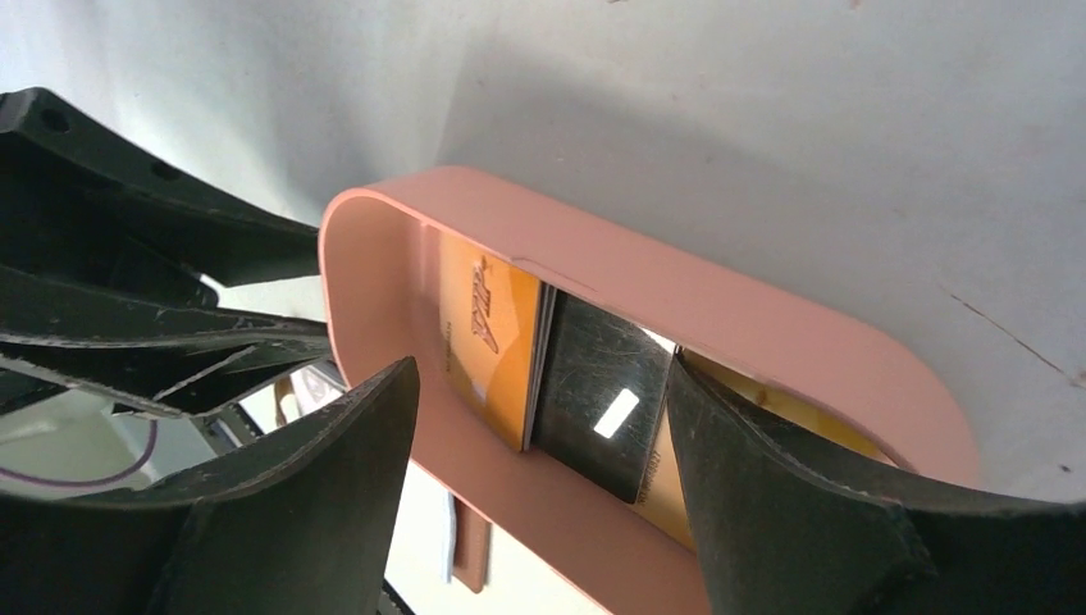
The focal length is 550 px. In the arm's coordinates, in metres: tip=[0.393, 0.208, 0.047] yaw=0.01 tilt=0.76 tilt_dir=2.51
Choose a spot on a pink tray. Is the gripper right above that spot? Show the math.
Pink tray: pixel (793, 345)
Going straight down, the gripper lands at: (583, 340)
Offset right in the picture ≈ 0.058 m
Offset up in the picture ≈ 0.024 m
Picture right, in the arm's axes = (cos(yaw), sin(yaw)) = (cos(0.01), sin(0.01)) = (1.000, 0.010)
Picture up, in the arm's axes = (-sin(yaw), cos(yaw)) = (-0.010, 1.000)
Move = offset right × picture right + offset up × picture up = 0.058 × (1.000, 0.010) + 0.024 × (-0.010, 1.000) = (0.058, 0.025) m
New position = tip + move = (0.393, 0.208) + (0.058, 0.025) = (0.451, 0.233) m
Length of the move = √(0.058² + 0.025²) = 0.063 m
Lined up (within 0.02 m)? 0.063 ≥ 0.02, so no
